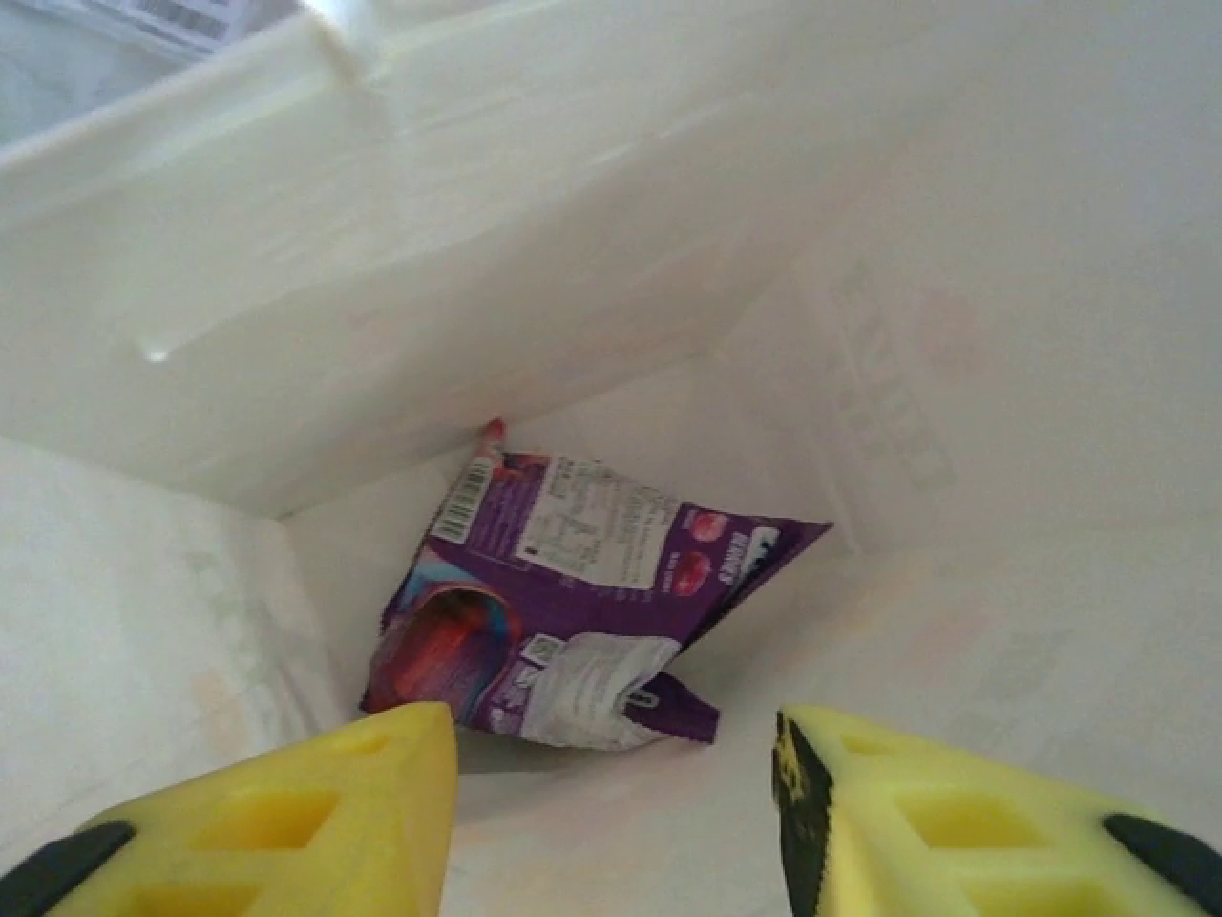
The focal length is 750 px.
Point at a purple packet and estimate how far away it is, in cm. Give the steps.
Pixel: (575, 595)
Endpoints: (553, 745), (633, 482)
Size in the image = sqrt((633 - 553)**2 + (745 - 482)**2) = 275 px
Physical size ~ 10.6 cm
Depth = focal length * physical size / size in the image = 750 * 10.6 / 275 = 28.9 cm
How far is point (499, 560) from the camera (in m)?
0.291
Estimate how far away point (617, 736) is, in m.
0.249
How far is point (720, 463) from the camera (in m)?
0.353
